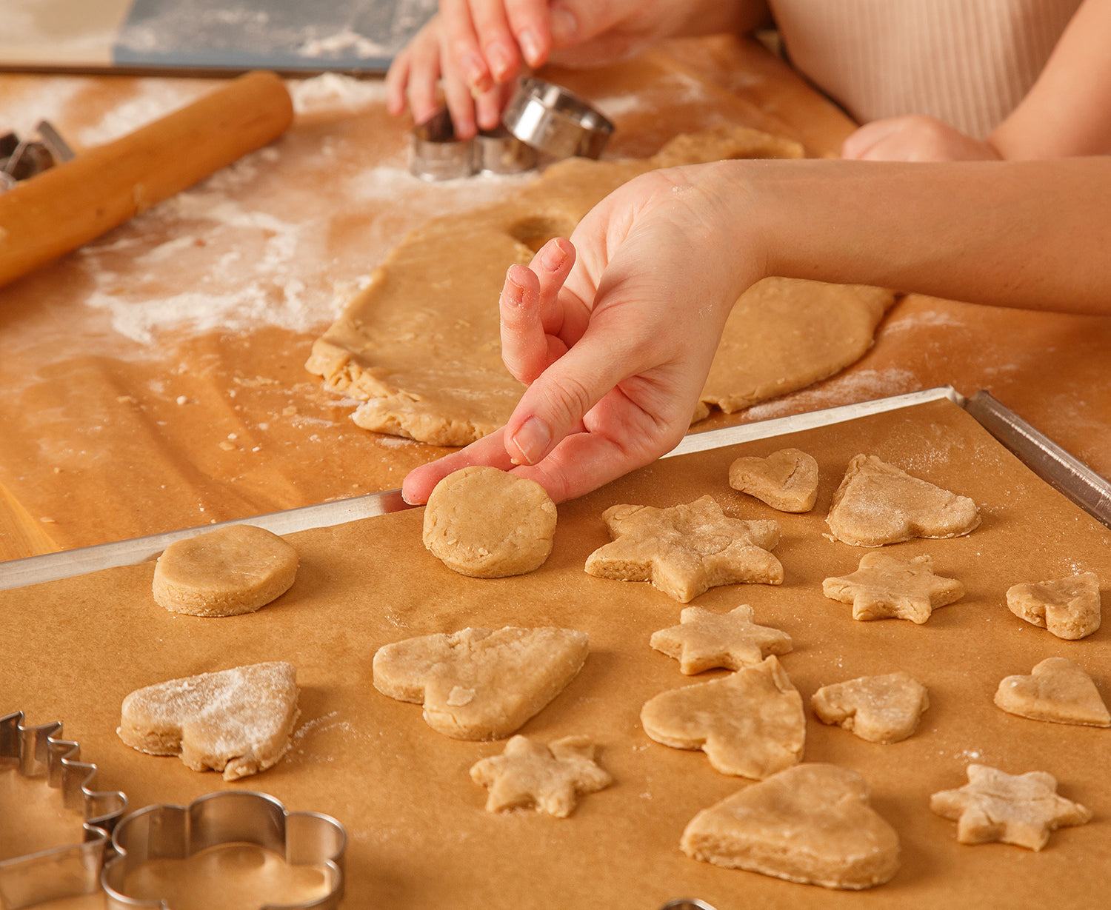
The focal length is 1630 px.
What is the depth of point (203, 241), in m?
0.891
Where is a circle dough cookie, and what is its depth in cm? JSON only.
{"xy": [224, 572], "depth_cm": 58.8}
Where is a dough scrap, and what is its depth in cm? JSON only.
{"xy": [457, 308], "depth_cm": 80.7}
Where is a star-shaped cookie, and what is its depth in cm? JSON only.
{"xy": [686, 549], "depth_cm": 60.9}
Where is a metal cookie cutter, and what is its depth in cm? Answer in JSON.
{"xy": [555, 120], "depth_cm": 95.8}
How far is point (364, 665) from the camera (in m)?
0.568
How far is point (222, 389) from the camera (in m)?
0.757
